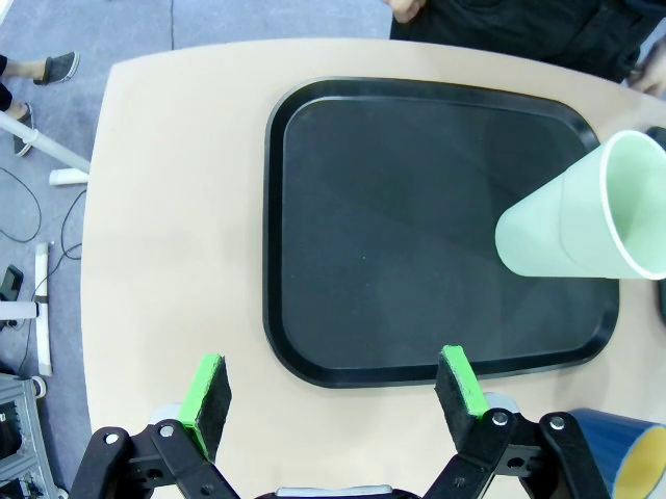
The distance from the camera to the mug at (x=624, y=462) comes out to 18.7 centimetres.
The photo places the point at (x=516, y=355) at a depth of 30.7 centimetres.
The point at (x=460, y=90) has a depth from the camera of 32.3 centimetres.
